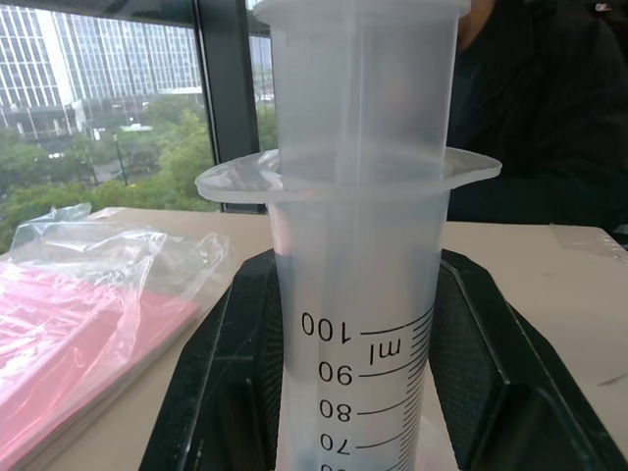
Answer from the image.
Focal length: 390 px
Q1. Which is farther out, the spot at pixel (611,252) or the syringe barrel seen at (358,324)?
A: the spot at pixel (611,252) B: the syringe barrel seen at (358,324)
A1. A

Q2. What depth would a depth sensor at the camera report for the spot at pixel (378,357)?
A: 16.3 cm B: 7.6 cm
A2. B

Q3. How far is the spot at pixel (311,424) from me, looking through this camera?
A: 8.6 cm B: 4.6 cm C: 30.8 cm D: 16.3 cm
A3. A

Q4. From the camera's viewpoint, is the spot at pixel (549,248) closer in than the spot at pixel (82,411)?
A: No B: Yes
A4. A

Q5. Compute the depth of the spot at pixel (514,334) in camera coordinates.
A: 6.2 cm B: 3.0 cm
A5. A

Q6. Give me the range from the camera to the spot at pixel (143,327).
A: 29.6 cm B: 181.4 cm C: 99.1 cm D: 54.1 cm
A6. A

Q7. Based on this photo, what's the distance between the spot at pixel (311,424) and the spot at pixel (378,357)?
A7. 2.5 cm

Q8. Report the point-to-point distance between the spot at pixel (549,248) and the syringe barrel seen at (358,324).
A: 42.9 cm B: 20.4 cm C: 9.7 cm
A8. A

